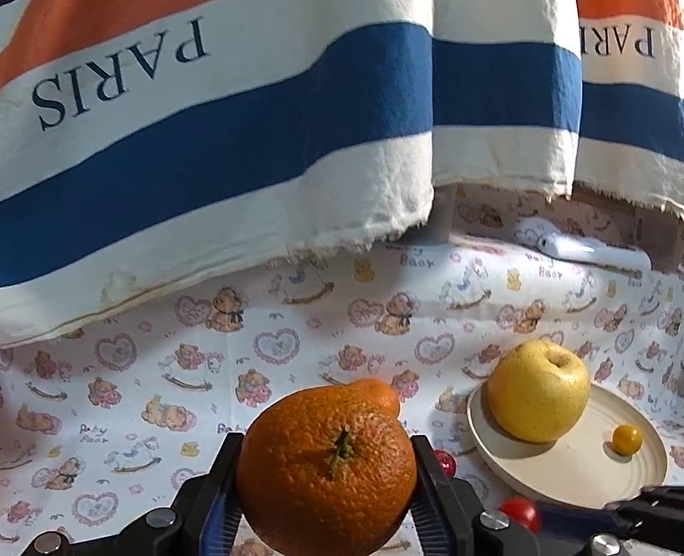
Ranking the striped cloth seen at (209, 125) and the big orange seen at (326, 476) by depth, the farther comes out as the striped cloth.
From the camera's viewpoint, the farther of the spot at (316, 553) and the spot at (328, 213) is the spot at (328, 213).
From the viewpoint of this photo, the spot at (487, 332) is 33.2 cm away.
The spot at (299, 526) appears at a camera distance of 7.5 cm.
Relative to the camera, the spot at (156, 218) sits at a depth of 21.9 cm.
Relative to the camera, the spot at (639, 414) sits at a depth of 28.6 cm.
